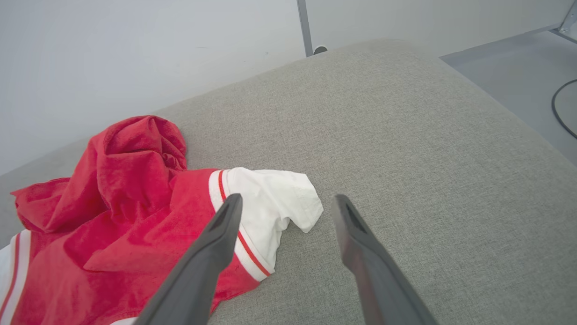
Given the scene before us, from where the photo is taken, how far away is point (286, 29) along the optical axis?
0.57 metres

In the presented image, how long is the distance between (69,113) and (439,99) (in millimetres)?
827

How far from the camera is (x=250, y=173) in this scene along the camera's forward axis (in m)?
0.22

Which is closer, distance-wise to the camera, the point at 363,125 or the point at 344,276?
the point at 344,276

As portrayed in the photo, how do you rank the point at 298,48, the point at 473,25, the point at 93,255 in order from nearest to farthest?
the point at 93,255 < the point at 298,48 < the point at 473,25

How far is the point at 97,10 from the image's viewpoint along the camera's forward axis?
0.44 metres

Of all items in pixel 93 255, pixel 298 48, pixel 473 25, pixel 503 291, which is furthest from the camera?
pixel 473 25

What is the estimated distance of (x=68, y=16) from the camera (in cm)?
43.5

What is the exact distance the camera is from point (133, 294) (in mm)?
218

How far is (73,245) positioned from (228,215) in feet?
0.82

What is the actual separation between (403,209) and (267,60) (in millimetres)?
527

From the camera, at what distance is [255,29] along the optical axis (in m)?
0.55

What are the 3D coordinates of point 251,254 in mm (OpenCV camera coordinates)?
(-32, 79, 200)

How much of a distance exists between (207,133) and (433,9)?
75.6 cm

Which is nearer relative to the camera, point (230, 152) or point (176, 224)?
point (176, 224)

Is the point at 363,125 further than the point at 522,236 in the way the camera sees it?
Yes

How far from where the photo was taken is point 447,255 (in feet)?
0.64

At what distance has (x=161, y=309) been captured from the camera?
5.7 cm

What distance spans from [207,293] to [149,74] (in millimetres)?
645

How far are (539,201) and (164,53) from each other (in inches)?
27.08

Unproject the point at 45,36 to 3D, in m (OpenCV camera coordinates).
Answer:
(-0.513, -0.265, 0.446)

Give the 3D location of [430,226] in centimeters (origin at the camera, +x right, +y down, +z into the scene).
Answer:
(12.9, 5.8, 21.2)

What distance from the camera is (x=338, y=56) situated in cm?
42.7
